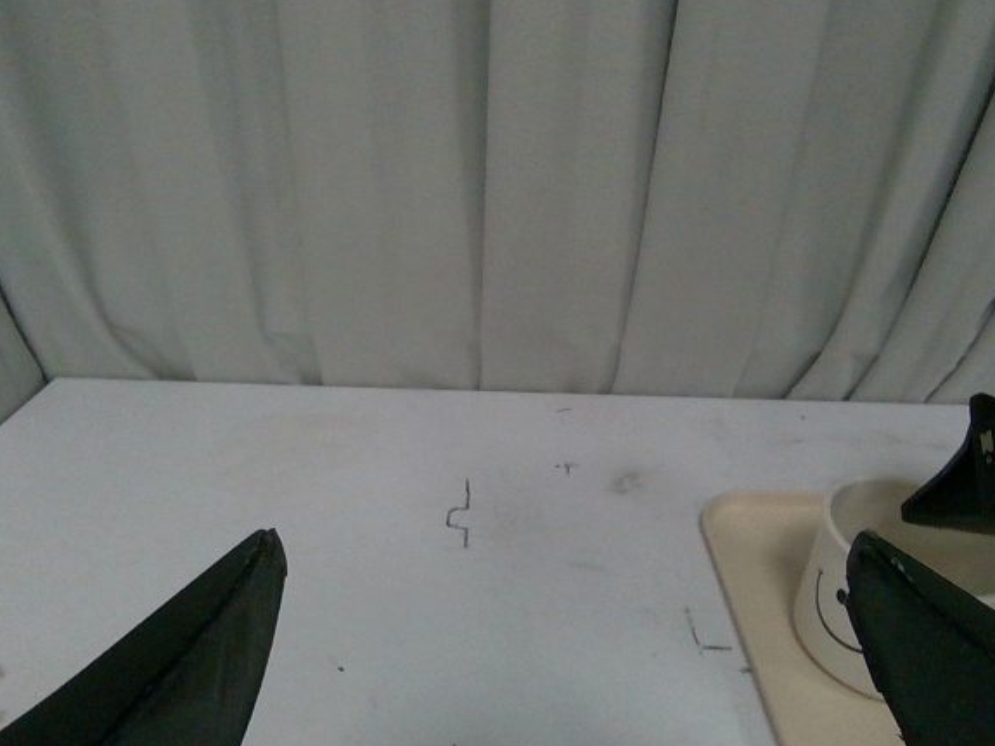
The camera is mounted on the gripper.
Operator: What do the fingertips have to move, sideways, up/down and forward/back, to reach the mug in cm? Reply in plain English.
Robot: To land the fingertips on the mug, translate the gripper 23.9 centimetres right, 17.7 centimetres down and 17.3 centimetres forward.
